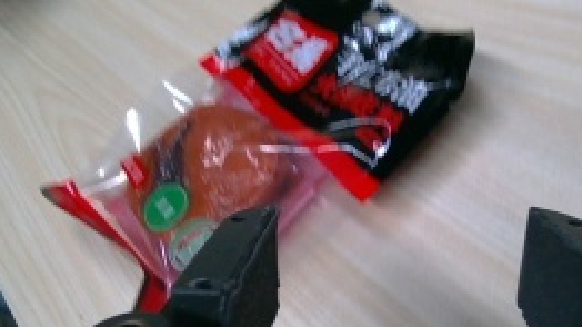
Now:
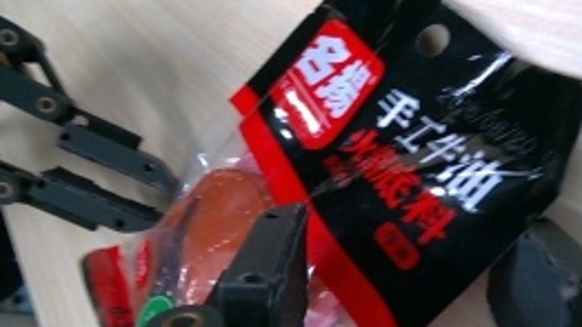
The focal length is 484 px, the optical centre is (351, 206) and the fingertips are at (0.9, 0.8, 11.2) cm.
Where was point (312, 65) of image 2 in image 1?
[279, 41]
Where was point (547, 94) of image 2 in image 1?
[449, 42]
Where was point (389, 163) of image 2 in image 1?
[352, 93]
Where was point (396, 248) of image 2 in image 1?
[370, 139]
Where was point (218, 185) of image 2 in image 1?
[206, 115]
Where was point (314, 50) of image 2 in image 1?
[277, 31]
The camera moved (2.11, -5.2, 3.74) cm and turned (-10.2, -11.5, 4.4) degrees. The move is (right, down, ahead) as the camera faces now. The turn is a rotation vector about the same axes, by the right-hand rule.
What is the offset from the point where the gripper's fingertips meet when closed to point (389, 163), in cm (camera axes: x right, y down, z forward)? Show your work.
Same point in image 1: (352, 93)
Lens distortion: small
Without the rotation = (352, 93) rotated by (10.2, 11.5, -4.4) degrees = (441, -10)
Shift in y = -10 - 163 = -173 px
Pixels from centre = -10 - 206 = -216 px
Depth = (focal length · move down - pixels from centre · move ahead) / shift = (484 · (-5.2) - (-216) · 3.74) / (-173) = (-2516.8 - (-807.84)) / (-173) = -1708.96 / (-173) = 9.9 cm
Right of the camera = (x - centre x) · depth / focal length = (389 - 351) · 9.9 / 484 = 0.8 cm
Down from the camera = (y - centre y) · depth / focal length = (163 - 206) · 9.9 / 484 = -0.9 cm
Offset = (right, down, depth) - fingertips = (0.8, -0.9, 9.9) - (0.9, 0.8, 11.2) = (-0.1, -1.7, -1.3) cm
Would closing now pinch that exact spot? no
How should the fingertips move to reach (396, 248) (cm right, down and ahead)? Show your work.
Same point in image 1: (370, 139)
Lens distortion: small
Without the rotation = (370, 139) rotated by (10.2, 11.5, -4.4) degrees = (463, 39)
Shift in y = 39 - 248 = -209 px
Pixels from centre = 39 - 206 = -167 px
Depth = (focal length · move down - pixels from centre · move ahead) / shift = (484 · (-5.2) - (-167) · 3.74) / (-209) = (-2516.8 - (-624.58)) / (-209) = -1892.22 / (-209) = 9.1 cm
Right of the camera = (x - centre x) · depth / focal length = (396 - 351) · 9.1 / 484 = 0.8 cm
Down from the camera = (y - centre y) · depth / focal length = (248 - 206) · 9.1 / 484 = 0.8 cm
Offset = (right, down, depth) - fingertips = (0.8, 0.8, 9.1) - (0.9, 0.8, 11.2) = (-0.1, 0.0, -2.1) cm
Would closing now pinch that exact spot? yes
